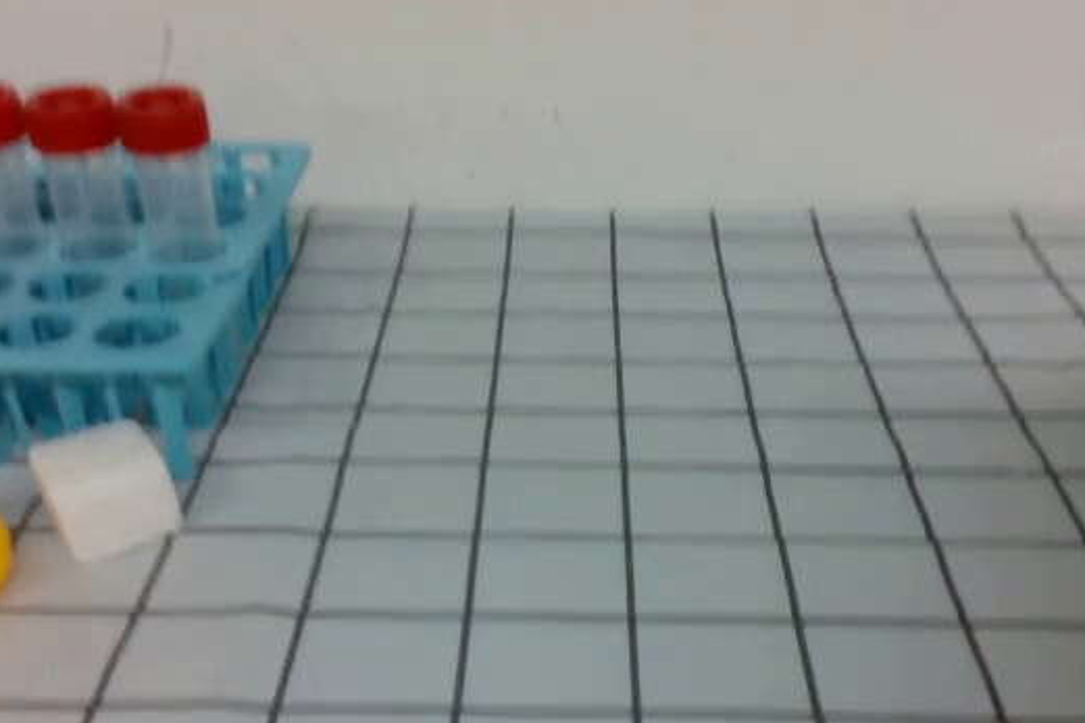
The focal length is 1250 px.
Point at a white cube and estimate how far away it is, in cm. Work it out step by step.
Pixel: (103, 476)
Edges: (84, 430), (129, 547)
Apparent span = √((129 − 84)² + (547 − 430)²) = 125 px
Physical span ≈ 3.7 cm
Depth = focal length × physical span / apparent span = 1250 × 3.7 / 125 = 37.0 cm
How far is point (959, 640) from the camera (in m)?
0.36
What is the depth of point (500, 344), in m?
0.48
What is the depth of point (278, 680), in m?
0.34
